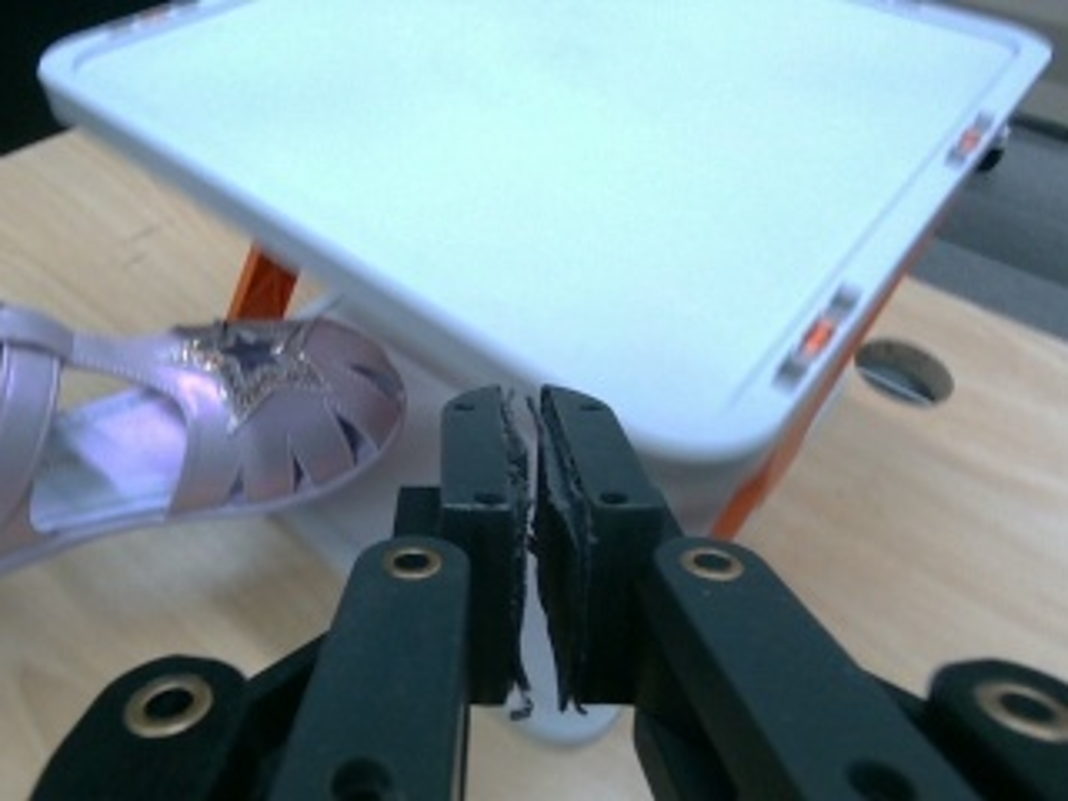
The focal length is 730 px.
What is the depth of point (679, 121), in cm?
21.0
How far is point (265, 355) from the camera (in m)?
0.240
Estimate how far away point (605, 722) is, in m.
0.251
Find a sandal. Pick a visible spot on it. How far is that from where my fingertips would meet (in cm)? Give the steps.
Where the fingertips would meet: at (516, 442), depth ≈ 11.2 cm
Sandal: at (255, 415), depth ≈ 23.4 cm
Ahead = object depth − fingertip depth = 23.4 − 11.2 = 12.2 cm
Right of the fingertips ≈ -7.4 cm
Down from the fingertips ≈ -0.1 cm
Straight-line distance = √(ahead² + right² + down²) = √(12.2² + (-7.4)² + (-0.1)²) = 14.3 cm
